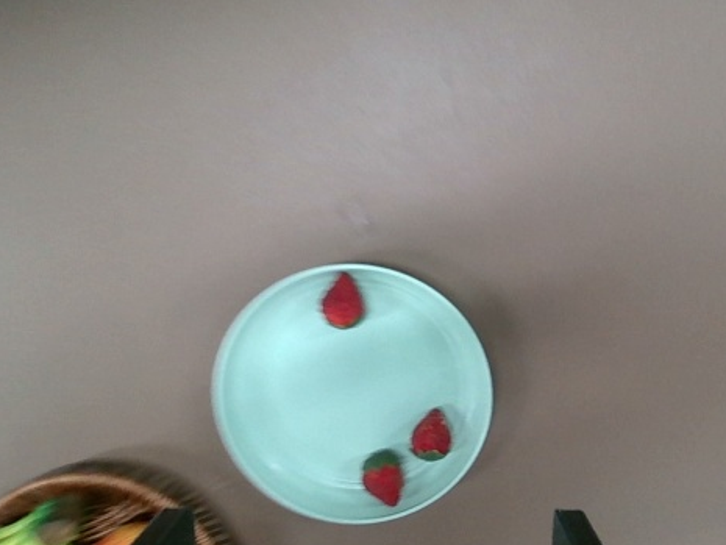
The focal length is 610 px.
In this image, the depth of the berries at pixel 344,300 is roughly 41.8 cm.
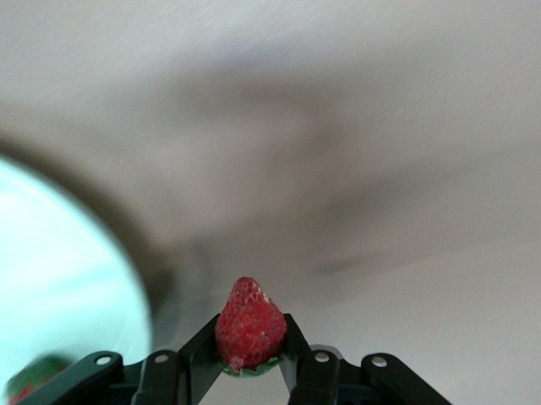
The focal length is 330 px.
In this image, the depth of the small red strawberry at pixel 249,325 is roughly 12.1 cm.
